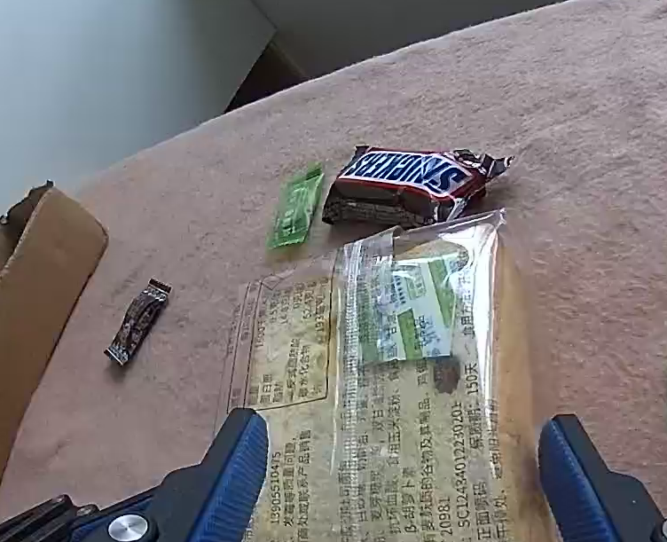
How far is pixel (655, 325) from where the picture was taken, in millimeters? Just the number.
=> 126
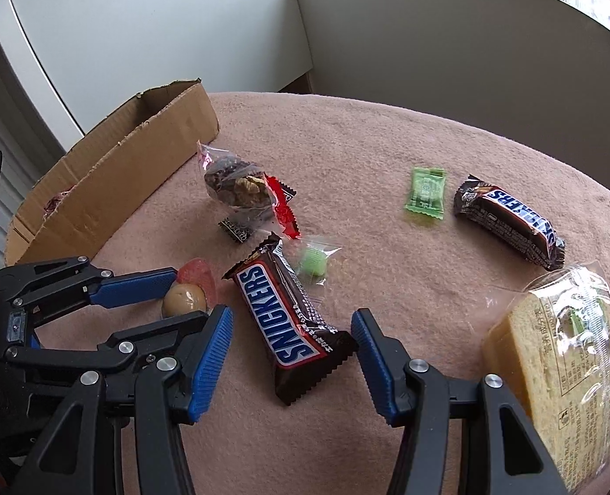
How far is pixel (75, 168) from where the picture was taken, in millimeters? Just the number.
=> 249
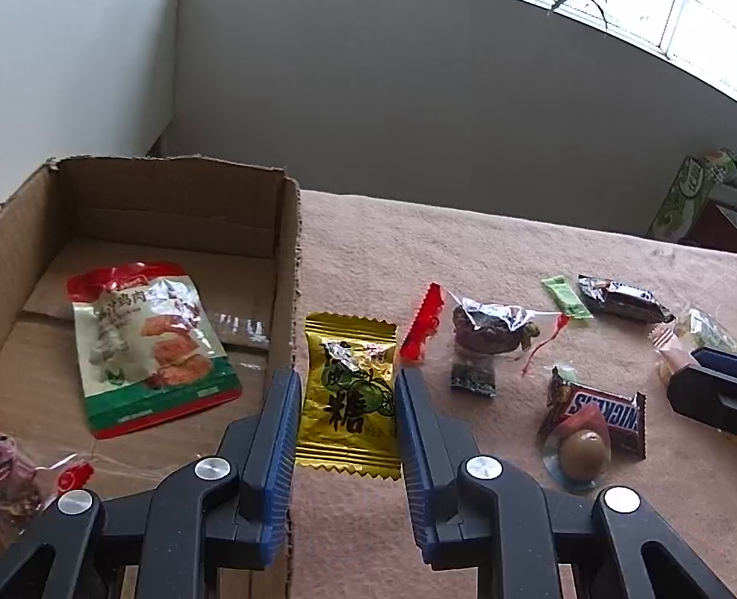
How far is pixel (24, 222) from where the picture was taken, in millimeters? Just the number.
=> 210
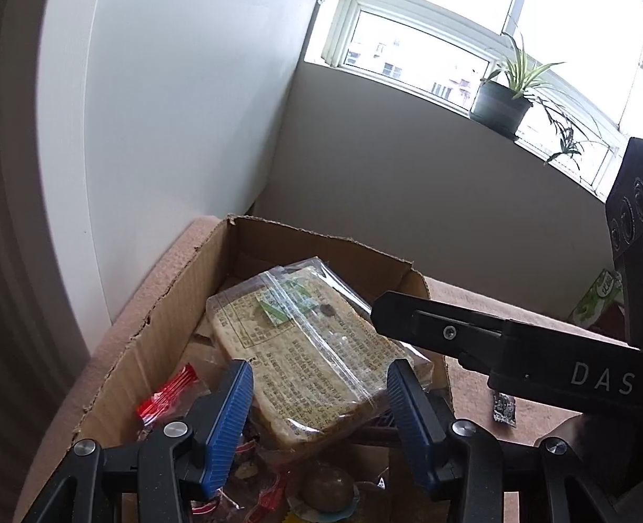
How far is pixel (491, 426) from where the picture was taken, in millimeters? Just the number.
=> 222
